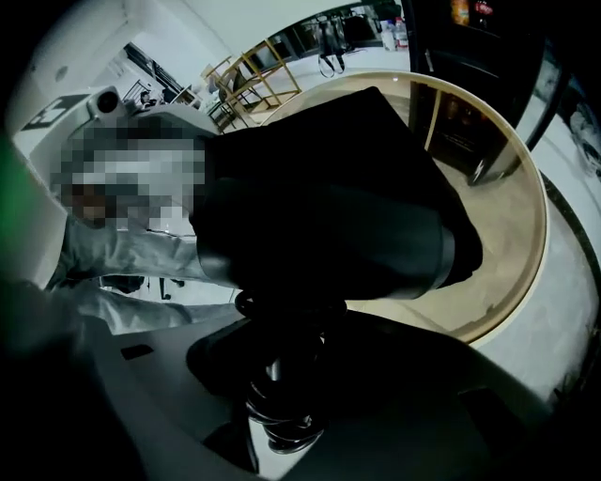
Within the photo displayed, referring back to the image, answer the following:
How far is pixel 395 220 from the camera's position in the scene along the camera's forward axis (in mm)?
67

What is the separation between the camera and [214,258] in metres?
0.077

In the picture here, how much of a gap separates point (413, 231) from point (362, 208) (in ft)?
0.115

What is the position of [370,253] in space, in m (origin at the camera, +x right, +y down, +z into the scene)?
(0.039, 0.010, 0.071)

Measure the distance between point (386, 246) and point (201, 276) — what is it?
1.643 ft

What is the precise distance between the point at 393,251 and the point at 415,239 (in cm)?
1.6

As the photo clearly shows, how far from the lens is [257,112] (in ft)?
4.118

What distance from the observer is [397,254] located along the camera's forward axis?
2.78 inches

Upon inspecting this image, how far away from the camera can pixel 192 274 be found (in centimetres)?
37.4

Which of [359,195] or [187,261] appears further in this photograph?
[187,261]

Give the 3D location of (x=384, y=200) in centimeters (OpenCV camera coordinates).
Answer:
(4.5, -1.8, 6.7)

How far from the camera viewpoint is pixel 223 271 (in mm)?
79

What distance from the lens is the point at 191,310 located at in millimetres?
314

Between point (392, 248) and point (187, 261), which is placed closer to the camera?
point (392, 248)

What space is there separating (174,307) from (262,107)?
6.343 feet

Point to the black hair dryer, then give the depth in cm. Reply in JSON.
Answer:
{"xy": [318, 235], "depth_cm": 7.1}

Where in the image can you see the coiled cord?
(282,409)

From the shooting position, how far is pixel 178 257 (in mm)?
336
